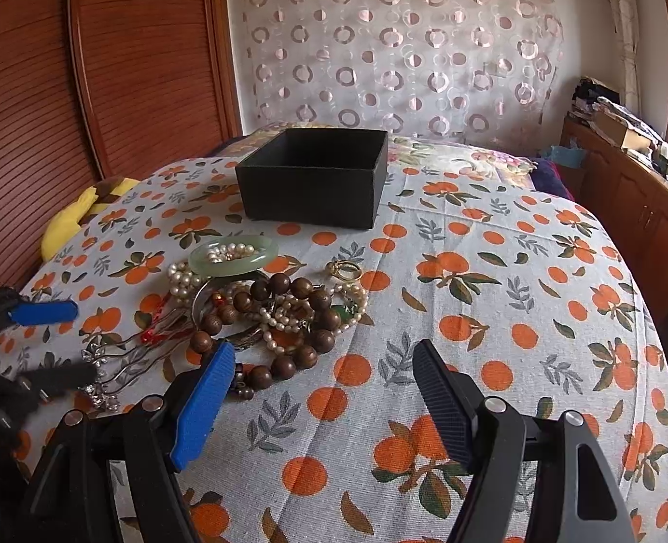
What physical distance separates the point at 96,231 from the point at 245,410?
13.14 inches

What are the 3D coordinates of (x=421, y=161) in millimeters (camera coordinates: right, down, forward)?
(343, -424, 1066)

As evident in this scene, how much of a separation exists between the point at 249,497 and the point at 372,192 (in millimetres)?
223

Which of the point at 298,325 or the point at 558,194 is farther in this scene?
the point at 558,194

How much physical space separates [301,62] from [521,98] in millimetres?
1563

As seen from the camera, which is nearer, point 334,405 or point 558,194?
point 334,405

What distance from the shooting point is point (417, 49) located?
1.502 metres

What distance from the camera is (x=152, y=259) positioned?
24.4 cm

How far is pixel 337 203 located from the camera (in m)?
0.247

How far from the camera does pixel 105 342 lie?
0.564 ft

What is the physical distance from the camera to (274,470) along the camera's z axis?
4.64 inches

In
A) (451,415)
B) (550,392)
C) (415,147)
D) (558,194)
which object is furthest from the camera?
(415,147)

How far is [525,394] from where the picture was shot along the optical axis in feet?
0.446

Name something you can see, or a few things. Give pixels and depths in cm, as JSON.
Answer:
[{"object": "circle-patterned curtain", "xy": [396, 49], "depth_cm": 153.9}, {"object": "orange-print cover", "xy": [494, 309], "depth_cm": 18.5}]

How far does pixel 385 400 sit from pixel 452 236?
16.3 cm

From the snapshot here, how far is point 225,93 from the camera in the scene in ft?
3.871

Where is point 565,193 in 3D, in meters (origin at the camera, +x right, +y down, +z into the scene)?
(0.911, -0.300, 0.874)

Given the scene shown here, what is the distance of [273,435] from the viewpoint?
13.2 cm
